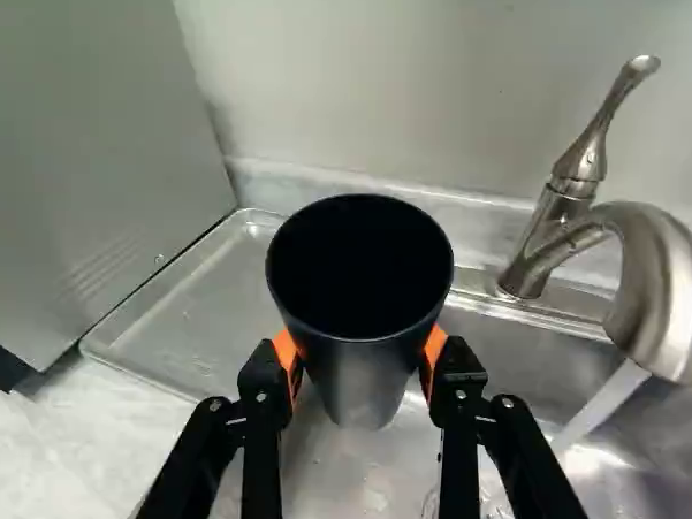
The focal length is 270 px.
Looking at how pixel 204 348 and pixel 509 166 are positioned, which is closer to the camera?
pixel 204 348

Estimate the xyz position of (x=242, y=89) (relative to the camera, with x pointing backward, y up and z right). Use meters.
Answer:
(-0.428, 0.252, -0.154)

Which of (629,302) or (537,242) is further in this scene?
(537,242)

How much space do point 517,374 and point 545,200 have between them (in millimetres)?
241

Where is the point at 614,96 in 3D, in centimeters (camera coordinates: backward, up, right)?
(-21.3, 13.2, 21.7)

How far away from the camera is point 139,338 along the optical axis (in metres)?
0.317

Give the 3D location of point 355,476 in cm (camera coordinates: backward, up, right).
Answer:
(-36.7, -31.3, 1.3)

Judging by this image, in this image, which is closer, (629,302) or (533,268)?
(629,302)

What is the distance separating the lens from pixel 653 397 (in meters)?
0.295

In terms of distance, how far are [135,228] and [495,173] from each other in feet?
1.526

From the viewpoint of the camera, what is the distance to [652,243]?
13.6 centimetres

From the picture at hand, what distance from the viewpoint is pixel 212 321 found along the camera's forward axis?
1.103 ft

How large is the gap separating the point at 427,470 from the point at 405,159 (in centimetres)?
45.5

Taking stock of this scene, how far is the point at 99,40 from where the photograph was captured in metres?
0.264

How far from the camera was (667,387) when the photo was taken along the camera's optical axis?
28.3 cm

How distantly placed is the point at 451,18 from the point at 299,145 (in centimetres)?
25.2

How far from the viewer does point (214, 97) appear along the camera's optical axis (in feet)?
1.478

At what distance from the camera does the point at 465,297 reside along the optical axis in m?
0.354

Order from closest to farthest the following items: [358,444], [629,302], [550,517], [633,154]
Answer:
1. [550,517]
2. [629,302]
3. [633,154]
4. [358,444]

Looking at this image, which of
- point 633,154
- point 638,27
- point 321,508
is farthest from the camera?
point 321,508

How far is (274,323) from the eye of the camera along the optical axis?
0.330 meters

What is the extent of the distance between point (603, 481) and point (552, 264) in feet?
1.089

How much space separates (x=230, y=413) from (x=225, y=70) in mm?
474
